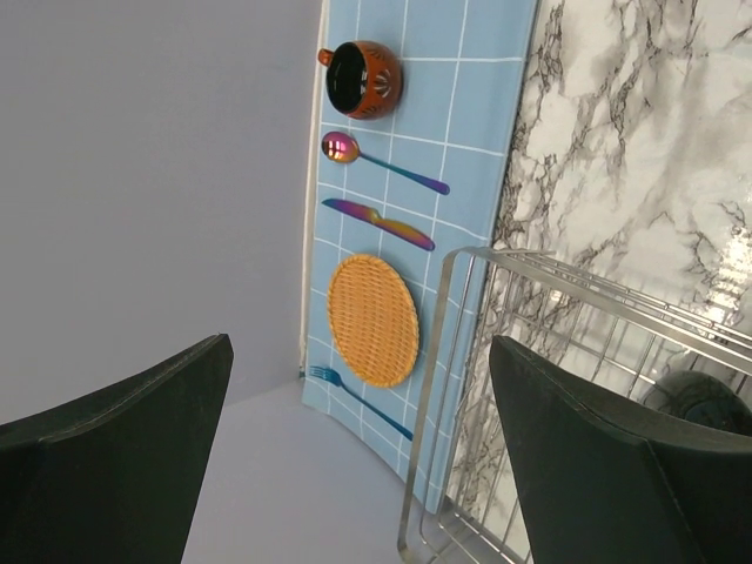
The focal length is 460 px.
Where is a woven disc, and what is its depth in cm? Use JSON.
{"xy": [371, 308], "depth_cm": 61.6}
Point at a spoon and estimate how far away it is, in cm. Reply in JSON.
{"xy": [341, 147], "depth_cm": 59.1}
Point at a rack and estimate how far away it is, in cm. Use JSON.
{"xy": [617, 335], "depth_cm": 39.3}
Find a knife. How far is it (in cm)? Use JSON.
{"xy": [361, 212], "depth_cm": 61.0}
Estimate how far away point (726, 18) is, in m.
0.303
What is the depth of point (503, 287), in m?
0.470
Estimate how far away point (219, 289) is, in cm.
67.1
